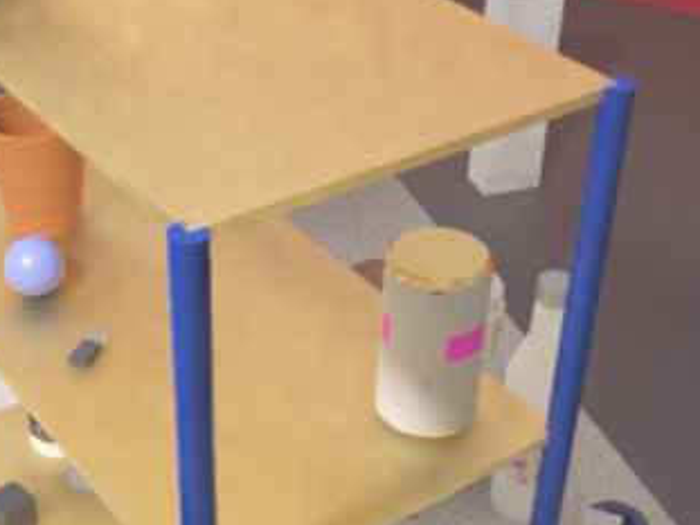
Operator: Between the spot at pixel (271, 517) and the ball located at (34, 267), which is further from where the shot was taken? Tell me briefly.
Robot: I think the ball located at (34, 267).
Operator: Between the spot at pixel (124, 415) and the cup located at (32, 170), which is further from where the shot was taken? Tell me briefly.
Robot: I think the cup located at (32, 170).
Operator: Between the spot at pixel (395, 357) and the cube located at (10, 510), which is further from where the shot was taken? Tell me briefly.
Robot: I think the cube located at (10, 510).
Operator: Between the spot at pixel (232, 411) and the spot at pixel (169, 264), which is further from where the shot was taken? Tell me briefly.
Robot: I think the spot at pixel (232, 411).
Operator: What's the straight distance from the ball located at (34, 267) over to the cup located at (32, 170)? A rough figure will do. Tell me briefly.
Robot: Estimated: 88 millimeters.
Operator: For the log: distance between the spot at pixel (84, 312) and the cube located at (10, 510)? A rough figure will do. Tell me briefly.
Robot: My estimate is 229 millimeters.
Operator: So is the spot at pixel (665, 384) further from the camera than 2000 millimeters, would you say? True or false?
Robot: true
